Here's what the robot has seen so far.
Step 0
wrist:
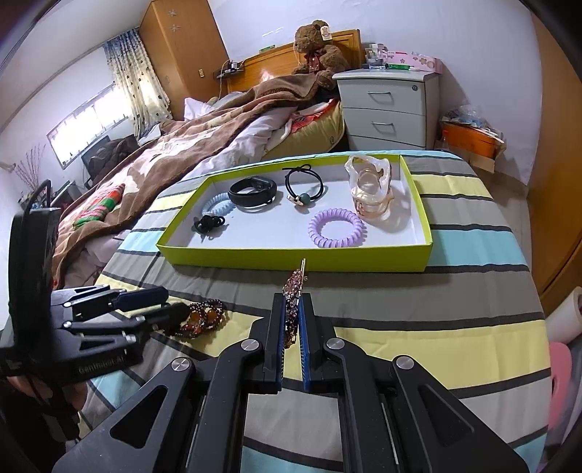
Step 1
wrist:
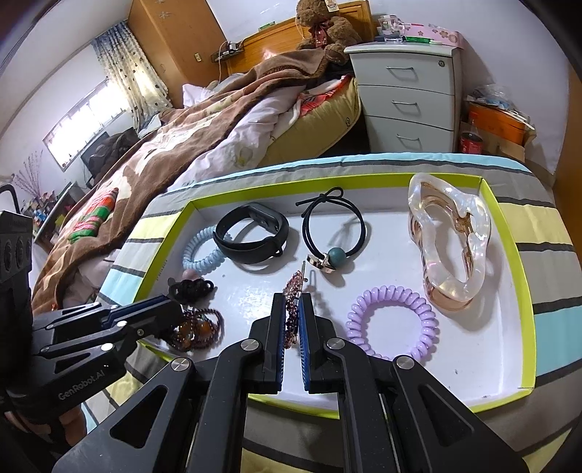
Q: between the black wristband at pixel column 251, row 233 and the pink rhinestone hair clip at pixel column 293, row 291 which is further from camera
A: The black wristband.
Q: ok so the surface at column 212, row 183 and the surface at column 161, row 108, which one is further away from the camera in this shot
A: The surface at column 161, row 108.
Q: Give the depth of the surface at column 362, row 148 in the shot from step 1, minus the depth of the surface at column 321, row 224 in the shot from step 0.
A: 30.6 in.
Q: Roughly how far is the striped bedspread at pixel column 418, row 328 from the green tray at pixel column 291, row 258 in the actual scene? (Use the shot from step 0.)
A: Around 4.5 in.
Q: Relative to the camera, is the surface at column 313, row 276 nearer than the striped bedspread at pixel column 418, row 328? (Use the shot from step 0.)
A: Nope.
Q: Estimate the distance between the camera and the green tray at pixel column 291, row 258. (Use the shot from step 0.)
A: Around 7.2 in.
